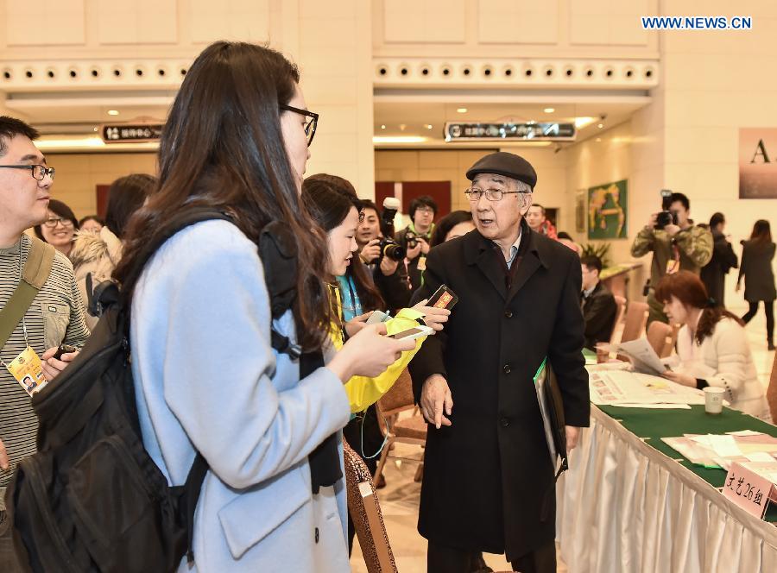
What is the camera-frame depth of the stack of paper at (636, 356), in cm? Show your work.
Edges: (610, 346), (667, 370)
Real size across the line of sight ≈ 29.9 cm
Size in pixels = √((667 − 610)² + (370 − 346)²) = 62 px
Focal length ≈ 620 px
Distance from the camera = focal length × real size / size in pixels = 620 × 29.9 / 62 = 299.0 cm
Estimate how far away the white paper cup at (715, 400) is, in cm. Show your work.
Edges: (714, 386), (714, 414)
Real size across the line of sight ≈ 10.5 cm
Size in pixels = 414 − 386 = 28 px
Distance from the camera = focal length × real size / size in pixels = 620 × 10.5 / 28 = 232.5 cm
